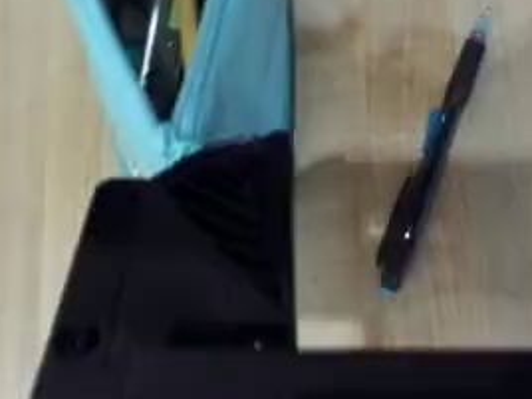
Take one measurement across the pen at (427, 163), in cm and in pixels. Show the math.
Actual size: about 14.3 cm
Opposite edges: (382, 288), (482, 16)
Apparent size = sqrt((482 - 382)^2 + (288 - 16)^2) = 290 px
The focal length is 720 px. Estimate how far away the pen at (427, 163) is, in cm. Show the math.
Depth = focal length * actual size / apparent size = 720 * 14.3 / 290 = 35.5 cm
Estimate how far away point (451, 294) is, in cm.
34.3
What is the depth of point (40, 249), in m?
0.394
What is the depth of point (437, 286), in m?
0.345
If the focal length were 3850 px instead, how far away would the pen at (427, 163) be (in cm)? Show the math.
Depth = focal length * actual size / apparent size = 3850 * 14.3 / 290 = 189.8 cm
